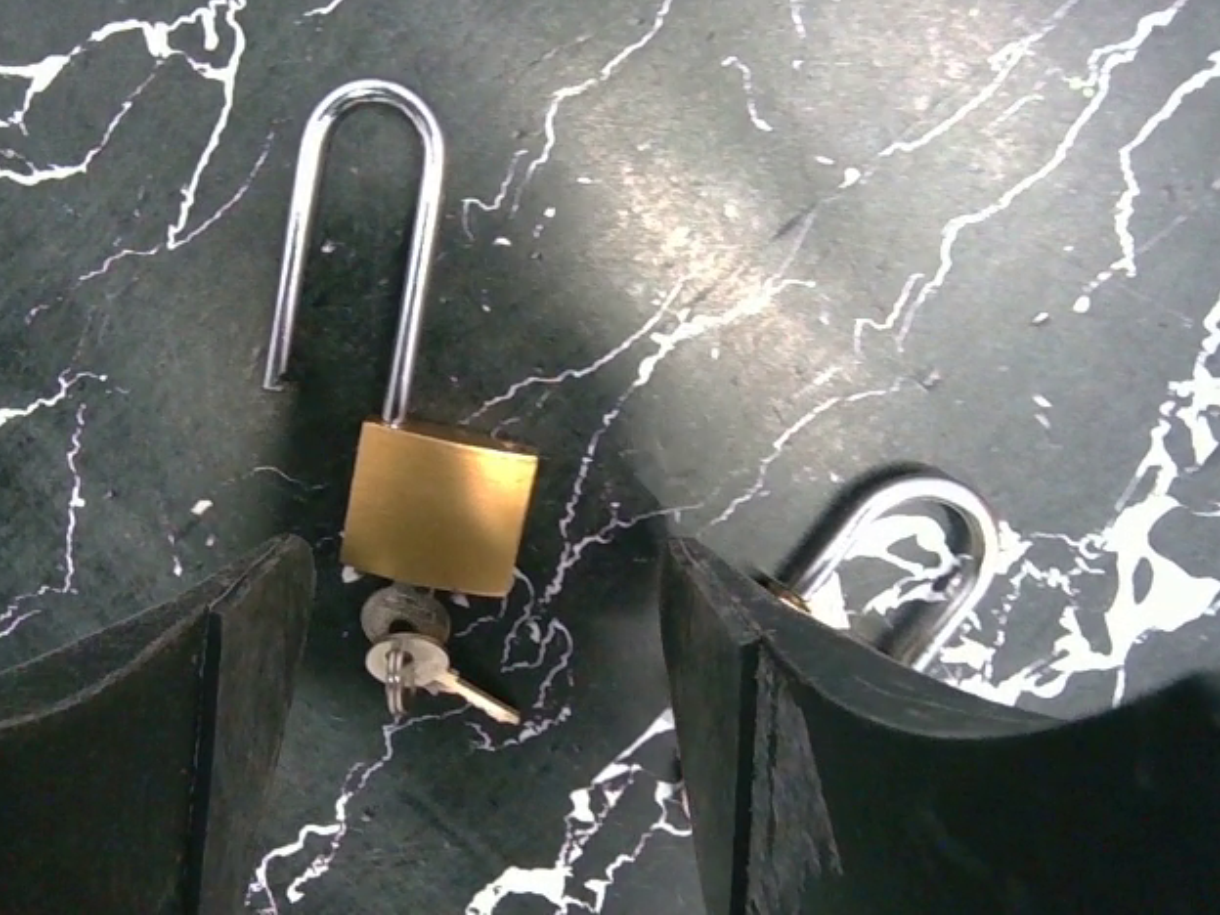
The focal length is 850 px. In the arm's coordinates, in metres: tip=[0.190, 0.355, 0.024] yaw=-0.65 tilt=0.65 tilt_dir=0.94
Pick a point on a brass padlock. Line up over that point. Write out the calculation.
Brass padlock: pixel (442, 507)
Going straight down, the gripper lands at: (480, 554)
Offset right in the picture ≈ -0.006 m
Offset up in the picture ≈ 0.011 m
Picture right, in the arm's axes = (cos(yaw), sin(yaw)) = (cos(-0.65), sin(-0.65)) = (0.796, -0.605)
Picture up, in the arm's axes = (-sin(yaw), cos(yaw)) = (0.605, 0.796)
Move = offset right × picture right + offset up × picture up = -0.006 × (0.796, -0.605) + 0.011 × (0.605, 0.796) = (0.002, 0.012) m
Goal = tip + move = (0.190, 0.355) + (0.002, 0.012) = (0.192, 0.367) m
Distance to move = √(0.002² + 0.012²) = 0.012 m
Already lined up (within 0.02 m)? 0.012 < 0.02, so yes
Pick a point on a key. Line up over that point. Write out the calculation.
Key: pixel (401, 620)
Going straight down, the gripper lands at: (480, 554)
Offset right in the picture ≈ -0.015 m
Offset up in the picture ≈ -0.012 m
Picture right, in the arm's axes = (cos(yaw), sin(yaw)) = (cos(-0.65), sin(-0.65)) = (0.796, -0.605)
Picture up, in the arm's axes = (-sin(yaw), cos(yaw)) = (0.605, 0.796)
Move = offset right × picture right + offset up × picture up = -0.015 × (0.796, -0.605) + (-0.012) × (0.605, 0.796) = (-0.019, 0.000) m
Goal = tip + move = (0.190, 0.355) + (-0.019, 0.000) = (0.171, 0.355) m
Distance to move = √((-0.019)² + 0.000²) = 0.019 m
Already lined up (within 0.02 m)? 0.019 < 0.02, so yes
